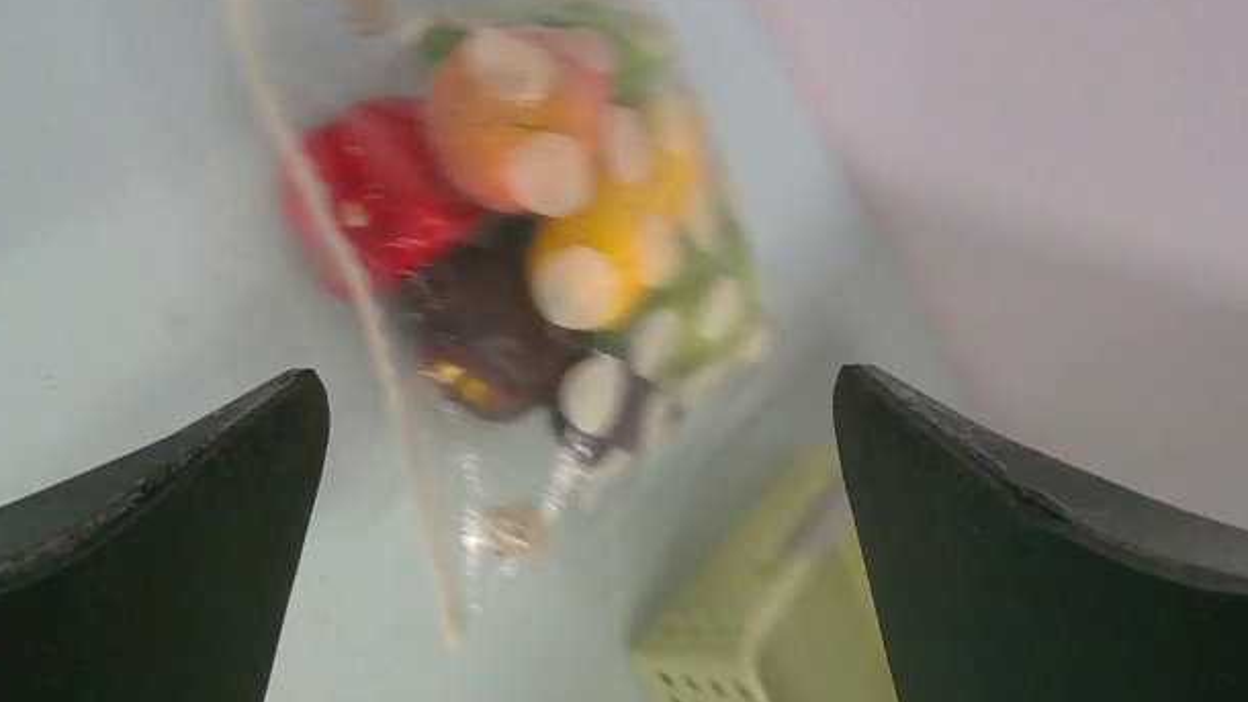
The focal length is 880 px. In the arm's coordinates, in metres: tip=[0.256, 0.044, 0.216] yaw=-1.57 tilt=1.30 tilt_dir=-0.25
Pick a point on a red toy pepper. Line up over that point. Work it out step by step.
Red toy pepper: pixel (404, 213)
Spot straight below the gripper: (175, 492)
Offset right in the picture ≈ 0.046 m
Offset up in the picture ≈ 0.096 m
Picture right, in the arm's axes = (cos(yaw), sin(yaw)) = (cos(-1.57), sin(-1.57)) = (0.001, -1.000)
Picture up, in the arm's axes = (-sin(yaw), cos(yaw)) = (1.000, 0.001)
Move = offset right * picture right + offset up * picture up = 0.046 * (0.001, -1.000) + 0.096 * (1.000, 0.001) = (0.096, -0.046) m
Goal = tip + move = (0.256, 0.044) + (0.096, -0.046) = (0.352, -0.002) m
Length of the move = sqrt(0.096^2 + (-0.046)^2) = 0.106 m
Already lined up (within 0.02 m)? 0.106 >= 0.02, so no
